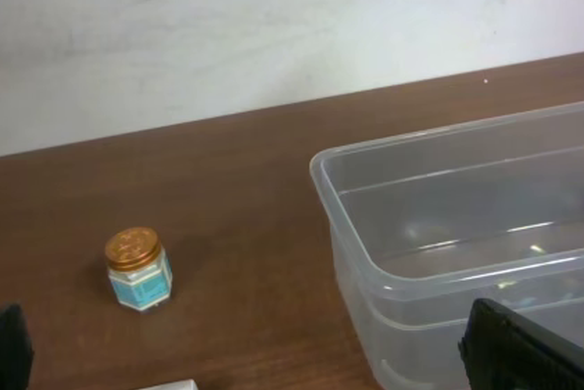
Nudging the jar so it sits nearer the image's vertical centre line means moving it which way, right or left? -> right
Suppose the container at (x=522, y=208) gets nudged to the right in the picture; would it end up more centred? -> no
To keep the jar in the shot while discarding one half, left or right, which half goes? -> right
